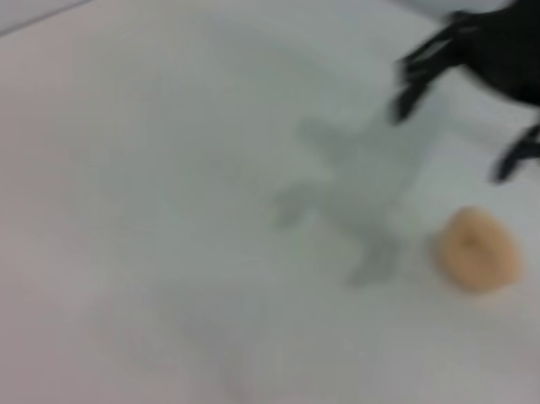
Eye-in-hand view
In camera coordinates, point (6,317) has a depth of 34.2 centimetres.
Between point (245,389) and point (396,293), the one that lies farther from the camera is point (396,293).
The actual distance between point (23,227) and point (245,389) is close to 16.2 centimetres.
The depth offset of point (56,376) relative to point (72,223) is -7.2 centimetres.
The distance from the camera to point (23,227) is 38.6 centimetres.
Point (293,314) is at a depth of 40.5 centimetres.
